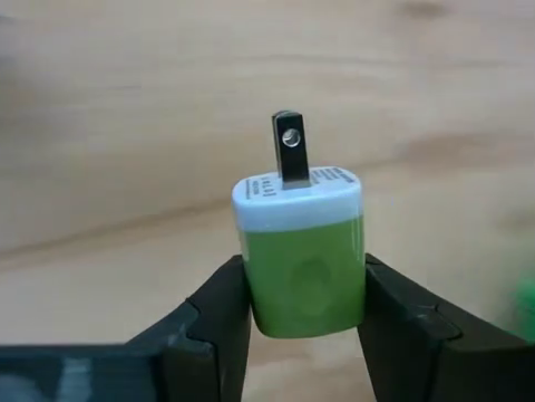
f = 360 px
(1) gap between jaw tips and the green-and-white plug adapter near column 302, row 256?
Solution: Approx. 0.035 meters
